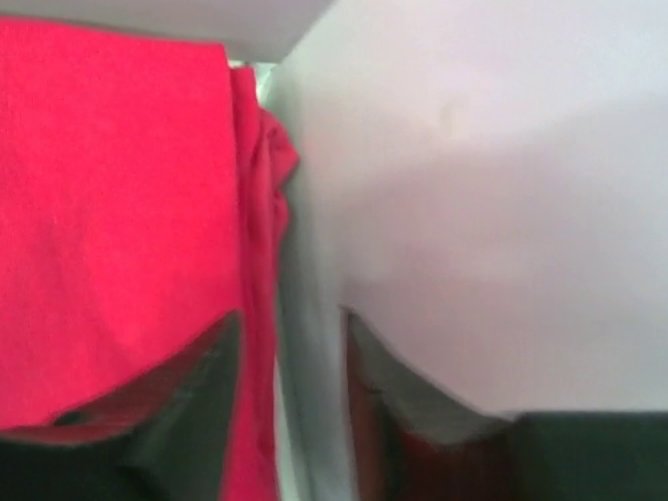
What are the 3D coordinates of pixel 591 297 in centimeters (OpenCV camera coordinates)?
(5.9, 1.1, 12.3)

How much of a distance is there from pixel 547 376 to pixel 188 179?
14.2cm

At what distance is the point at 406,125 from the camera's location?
0.172 metres

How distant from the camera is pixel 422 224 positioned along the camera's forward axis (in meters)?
0.171

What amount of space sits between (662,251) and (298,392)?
17.4 cm

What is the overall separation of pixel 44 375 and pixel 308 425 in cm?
11.7

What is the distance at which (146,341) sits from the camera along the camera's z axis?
194mm

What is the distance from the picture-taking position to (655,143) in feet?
0.352

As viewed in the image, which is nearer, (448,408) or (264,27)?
(448,408)

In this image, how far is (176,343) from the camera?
0.196 m

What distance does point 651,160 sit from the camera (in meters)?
0.108

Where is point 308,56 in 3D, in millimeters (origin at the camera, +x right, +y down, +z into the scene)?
(-11, -82, 224)

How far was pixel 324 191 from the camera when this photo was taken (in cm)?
22.2

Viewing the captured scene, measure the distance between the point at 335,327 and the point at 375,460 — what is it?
0.146 m

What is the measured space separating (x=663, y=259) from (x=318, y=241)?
0.143m

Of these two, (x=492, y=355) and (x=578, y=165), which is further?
(x=492, y=355)

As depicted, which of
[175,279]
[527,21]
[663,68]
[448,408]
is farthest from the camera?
[175,279]

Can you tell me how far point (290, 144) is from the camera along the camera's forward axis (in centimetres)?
23.6

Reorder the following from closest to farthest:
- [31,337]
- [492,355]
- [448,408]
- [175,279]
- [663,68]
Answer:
[448,408] → [663,68] → [492,355] → [31,337] → [175,279]

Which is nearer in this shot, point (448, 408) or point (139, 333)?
point (448, 408)

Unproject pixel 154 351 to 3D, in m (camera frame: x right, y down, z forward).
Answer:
(-0.068, 0.038, 0.194)

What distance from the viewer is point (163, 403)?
8.3 cm

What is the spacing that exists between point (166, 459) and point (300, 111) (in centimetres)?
18.3
